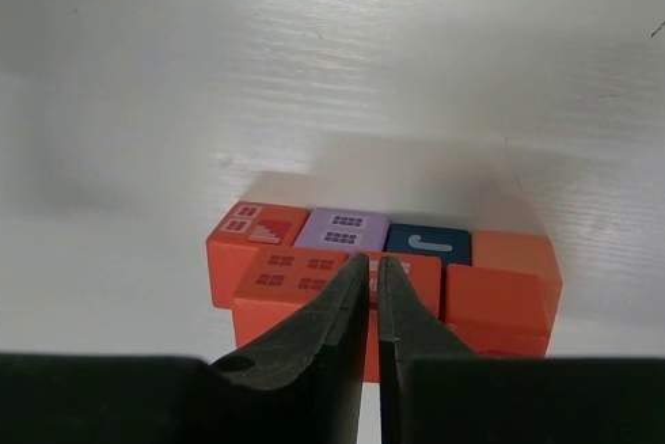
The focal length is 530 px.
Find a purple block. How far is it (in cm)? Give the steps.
Pixel: (346, 230)
Opposite edges: (304, 226), (385, 234)
Apparent size = √((385 - 304)² + (234 - 226)²) = 81 px
Actual size ≈ 2.9 cm
Distance from the camera = focal length × actual size / apparent size = 530 × 2.9 / 81 = 19.0 cm
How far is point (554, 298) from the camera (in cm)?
17.3
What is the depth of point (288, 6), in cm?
17.2
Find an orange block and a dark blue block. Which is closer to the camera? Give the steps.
Orange block: pixel (494, 307), depth ≈ 15.4 cm
Dark blue block: pixel (449, 243), depth ≈ 19.0 cm
Depths: 15.4 < 19.0
Closer: orange block
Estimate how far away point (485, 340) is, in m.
0.148
